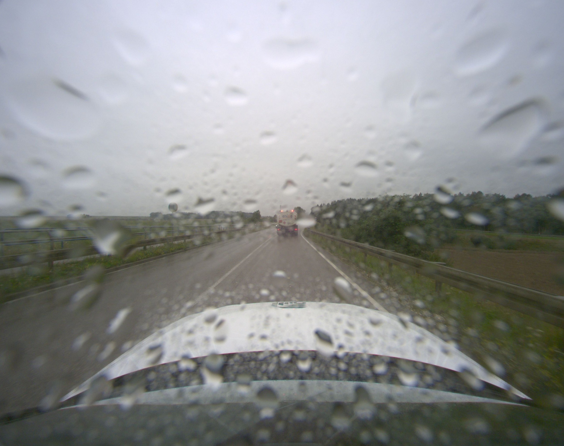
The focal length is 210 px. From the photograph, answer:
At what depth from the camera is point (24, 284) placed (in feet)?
15.9

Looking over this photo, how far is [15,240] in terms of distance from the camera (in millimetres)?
5195

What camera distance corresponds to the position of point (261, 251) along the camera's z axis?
11.7 metres

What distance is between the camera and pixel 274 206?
24.2 metres

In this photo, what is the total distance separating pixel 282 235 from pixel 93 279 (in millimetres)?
18547

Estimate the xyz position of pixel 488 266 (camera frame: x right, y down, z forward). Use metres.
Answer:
(44.24, 9.66, 46.06)

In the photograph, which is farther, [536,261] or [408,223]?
[536,261]

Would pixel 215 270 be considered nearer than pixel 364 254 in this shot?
Yes

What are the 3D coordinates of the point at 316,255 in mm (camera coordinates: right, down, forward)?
(1435, 1519, 9763)

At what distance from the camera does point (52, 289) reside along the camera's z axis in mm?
5051

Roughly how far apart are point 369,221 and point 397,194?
8.83 feet

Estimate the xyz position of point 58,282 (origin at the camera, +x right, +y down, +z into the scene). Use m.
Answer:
(-5.94, 1.55, 5.50)

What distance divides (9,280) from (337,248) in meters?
11.9

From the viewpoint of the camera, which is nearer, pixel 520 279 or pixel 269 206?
pixel 269 206

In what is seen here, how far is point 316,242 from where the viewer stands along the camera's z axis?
16.7 metres

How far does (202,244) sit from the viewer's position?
1476 cm

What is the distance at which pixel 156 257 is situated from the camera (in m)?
9.51

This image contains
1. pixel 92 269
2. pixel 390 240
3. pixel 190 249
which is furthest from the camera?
pixel 390 240

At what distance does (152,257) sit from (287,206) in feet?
53.8

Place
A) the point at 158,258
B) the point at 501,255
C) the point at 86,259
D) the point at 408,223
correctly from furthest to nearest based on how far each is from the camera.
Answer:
the point at 501,255 → the point at 408,223 → the point at 158,258 → the point at 86,259

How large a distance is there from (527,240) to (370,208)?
4113 inches

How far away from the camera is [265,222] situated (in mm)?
24141

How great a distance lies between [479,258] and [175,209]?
7449cm
